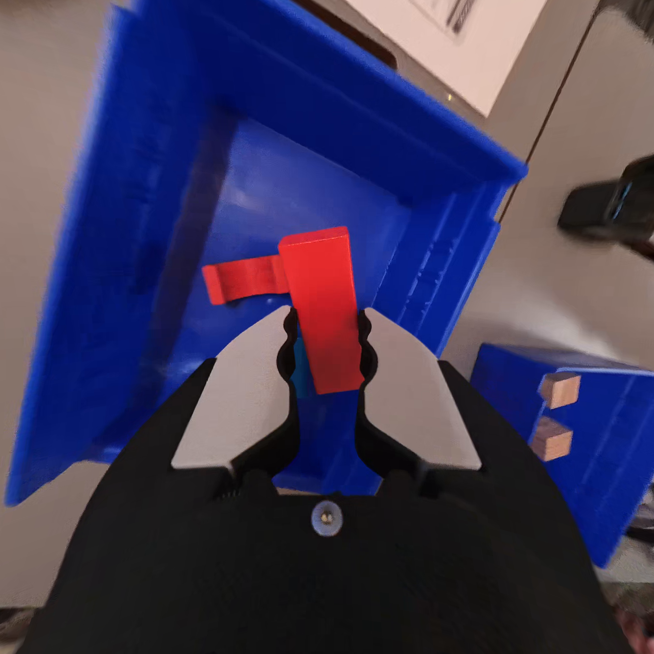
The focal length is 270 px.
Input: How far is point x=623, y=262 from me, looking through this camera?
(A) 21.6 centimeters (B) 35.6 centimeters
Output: B
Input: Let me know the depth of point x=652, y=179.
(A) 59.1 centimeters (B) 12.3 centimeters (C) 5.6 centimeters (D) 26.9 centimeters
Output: D
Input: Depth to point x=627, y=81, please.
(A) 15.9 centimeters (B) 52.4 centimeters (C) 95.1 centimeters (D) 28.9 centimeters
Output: D
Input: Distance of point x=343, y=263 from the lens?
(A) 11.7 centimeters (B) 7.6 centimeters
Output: A
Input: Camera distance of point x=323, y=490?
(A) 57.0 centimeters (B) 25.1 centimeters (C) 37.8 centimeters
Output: B
